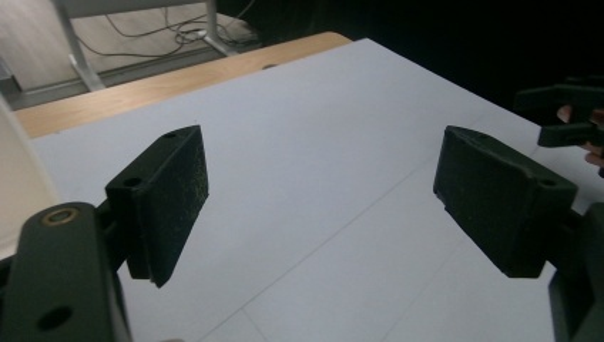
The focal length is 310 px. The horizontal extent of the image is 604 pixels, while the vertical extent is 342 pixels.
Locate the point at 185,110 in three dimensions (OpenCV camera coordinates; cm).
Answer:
(-15.5, -8.2, 41.3)

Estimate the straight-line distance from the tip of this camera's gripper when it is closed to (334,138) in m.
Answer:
0.315

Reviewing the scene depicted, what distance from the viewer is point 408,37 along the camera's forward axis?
132.8cm

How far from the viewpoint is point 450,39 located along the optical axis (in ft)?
3.851

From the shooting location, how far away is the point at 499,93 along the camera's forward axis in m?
1.086

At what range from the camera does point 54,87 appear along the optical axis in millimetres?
1482

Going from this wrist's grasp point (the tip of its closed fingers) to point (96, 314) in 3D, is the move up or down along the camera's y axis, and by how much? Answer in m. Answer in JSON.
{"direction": "down", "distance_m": 0.026}

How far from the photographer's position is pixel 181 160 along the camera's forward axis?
0.286ft

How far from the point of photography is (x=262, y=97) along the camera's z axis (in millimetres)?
463

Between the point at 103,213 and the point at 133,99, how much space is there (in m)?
0.445

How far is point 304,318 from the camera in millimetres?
244

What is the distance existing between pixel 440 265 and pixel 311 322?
0.143 meters

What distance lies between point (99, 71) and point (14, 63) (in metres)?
0.401

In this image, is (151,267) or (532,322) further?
(532,322)

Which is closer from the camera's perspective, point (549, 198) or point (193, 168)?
point (549, 198)

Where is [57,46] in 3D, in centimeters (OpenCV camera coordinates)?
(-140.7, -72.0, 176.6)

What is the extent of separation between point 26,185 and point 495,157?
37.2cm

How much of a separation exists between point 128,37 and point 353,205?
218.1 centimetres

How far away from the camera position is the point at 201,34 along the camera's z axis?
2088mm

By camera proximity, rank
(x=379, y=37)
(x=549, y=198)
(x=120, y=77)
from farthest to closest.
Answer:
(x=120, y=77)
(x=379, y=37)
(x=549, y=198)

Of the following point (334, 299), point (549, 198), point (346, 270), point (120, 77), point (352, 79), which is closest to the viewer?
point (549, 198)

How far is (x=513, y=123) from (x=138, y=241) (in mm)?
608

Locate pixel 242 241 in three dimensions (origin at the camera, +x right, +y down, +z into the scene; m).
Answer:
(-0.054, 0.065, 0.285)

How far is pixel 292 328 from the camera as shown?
0.778 ft

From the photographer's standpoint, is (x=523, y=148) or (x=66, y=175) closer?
(x=66, y=175)

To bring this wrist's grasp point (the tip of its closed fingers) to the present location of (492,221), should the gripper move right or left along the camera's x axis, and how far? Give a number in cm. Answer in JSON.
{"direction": "right", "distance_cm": 4.7}

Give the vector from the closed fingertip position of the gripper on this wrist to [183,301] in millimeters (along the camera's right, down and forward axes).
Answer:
(-97, 106, 131)
